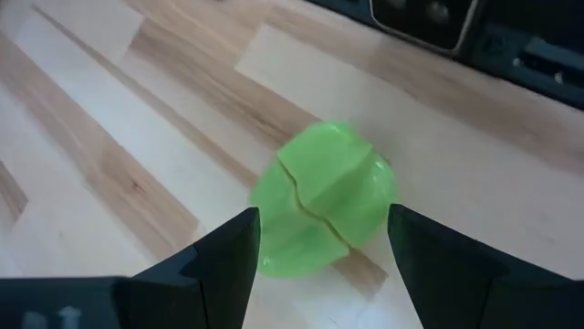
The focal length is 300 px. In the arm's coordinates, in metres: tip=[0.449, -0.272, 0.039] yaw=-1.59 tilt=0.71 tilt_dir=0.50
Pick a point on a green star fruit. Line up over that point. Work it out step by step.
Green star fruit: pixel (321, 198)
Spot straight below the gripper: (323, 219)
Gap right in the image ≈ 0.001 m
Gap up in the image ≈ 0.008 m
Image right, in the arm's axes = (cos(yaw), sin(yaw)) = (cos(-1.59), sin(-1.59)) = (-0.019, -1.000)
Image up, in the arm's axes = (-sin(yaw), cos(yaw)) = (1.000, -0.019)
Move = gap right · image right + gap up · image up = 0.001 · (-0.019, -1.000) + 0.008 · (1.000, -0.019) = (0.008, -0.001) m
Goal = tip + move = (0.449, -0.272) + (0.008, -0.001) = (0.457, -0.273) m
Distance to move = √(0.008² + (-0.001)²) = 0.008 m
Already lined up (within 0.02 m)? 0.008 < 0.02, so yes
